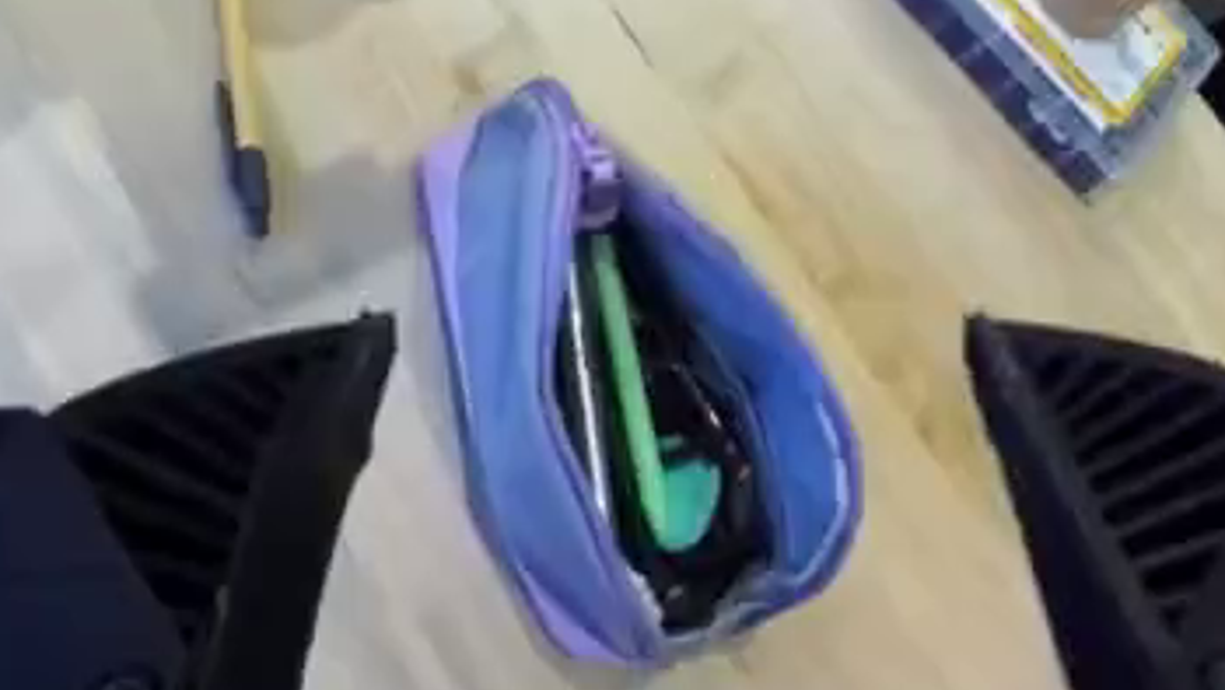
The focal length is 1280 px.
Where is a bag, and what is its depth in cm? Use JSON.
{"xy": [533, 194], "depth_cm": 43.0}
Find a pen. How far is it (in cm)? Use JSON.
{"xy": [239, 75], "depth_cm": 48.9}
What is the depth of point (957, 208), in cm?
62.9
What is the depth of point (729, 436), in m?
0.475
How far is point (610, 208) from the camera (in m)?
0.445
